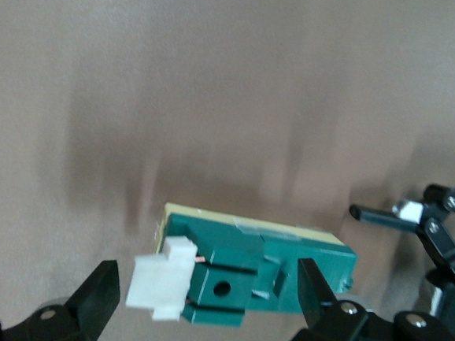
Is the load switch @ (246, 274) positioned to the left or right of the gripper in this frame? right
